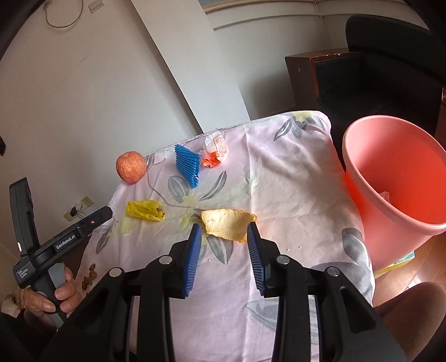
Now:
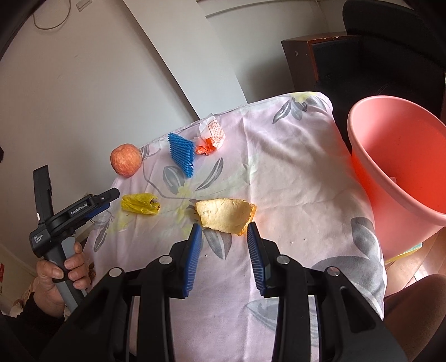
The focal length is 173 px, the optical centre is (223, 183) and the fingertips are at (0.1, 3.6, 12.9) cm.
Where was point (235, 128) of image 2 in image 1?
[238, 143]
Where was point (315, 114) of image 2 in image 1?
[314, 133]
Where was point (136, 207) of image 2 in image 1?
[141, 213]
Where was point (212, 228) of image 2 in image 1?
[216, 235]
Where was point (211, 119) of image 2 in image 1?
[216, 134]
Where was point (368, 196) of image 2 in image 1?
[358, 209]
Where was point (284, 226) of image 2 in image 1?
[281, 235]
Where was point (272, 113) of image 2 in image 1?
[273, 130]
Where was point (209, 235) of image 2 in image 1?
[212, 241]
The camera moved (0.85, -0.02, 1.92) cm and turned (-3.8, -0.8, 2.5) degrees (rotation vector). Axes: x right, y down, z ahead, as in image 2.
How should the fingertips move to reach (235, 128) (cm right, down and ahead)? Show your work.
Match in image 1: (238, 143)
Lens distortion: small
With the camera's turn undone = (238, 143) rotated by (3.8, 0.8, -2.5) degrees = (239, 130)
Disparity in x = 239 - 235 = 4 px, too small to triangulate
Depth ≈ 30.6 cm
Right of the camera ≈ 2.2 cm
Down from the camera ≈ -10.1 cm
From the fingertips = (right, down, depth) - fingertips = (2.2, -10.1, 30.6) - (0.1, 3.6, 12.9) = (2.1, -13.7, 17.7) cm
Would the fingertips close on that exact spot? no
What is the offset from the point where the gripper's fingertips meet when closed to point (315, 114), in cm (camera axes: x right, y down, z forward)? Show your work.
Match in image 1: (314, 133)
Lens distortion: too large to triangulate
Depth ≈ 23.4 cm
Right of the camera ≈ 14.9 cm
Down from the camera ≈ -11.2 cm
From the fingertips = (right, down, depth) - fingertips = (14.9, -11.2, 23.4) - (0.1, 3.6, 12.9) = (14.8, -14.8, 10.5) cm
Would the fingertips close on that exact spot? no
